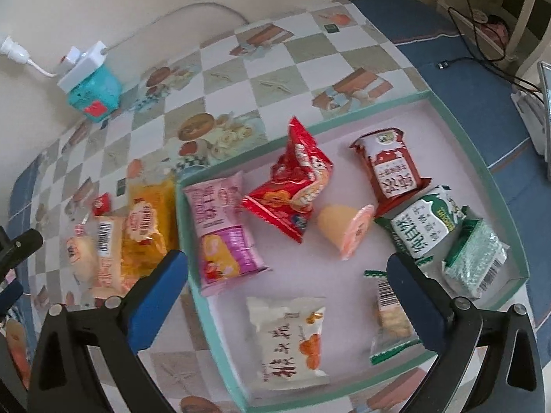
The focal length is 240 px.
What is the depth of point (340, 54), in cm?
29.1
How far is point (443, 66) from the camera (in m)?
0.257
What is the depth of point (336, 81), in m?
0.272
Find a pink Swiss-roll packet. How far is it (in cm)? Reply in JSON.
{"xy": [227, 253], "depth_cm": 17.6}
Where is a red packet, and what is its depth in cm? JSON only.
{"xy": [301, 173], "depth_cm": 17.2}
